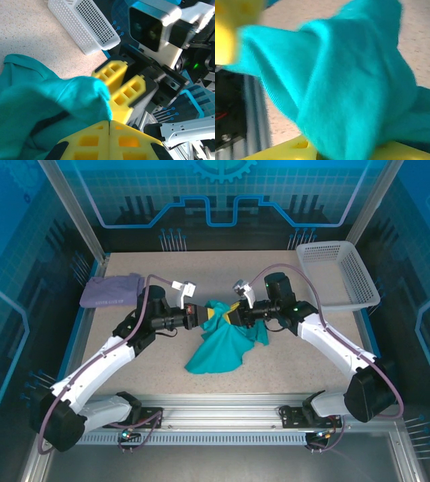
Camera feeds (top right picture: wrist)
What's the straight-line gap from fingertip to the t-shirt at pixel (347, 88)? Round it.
0.03 metres

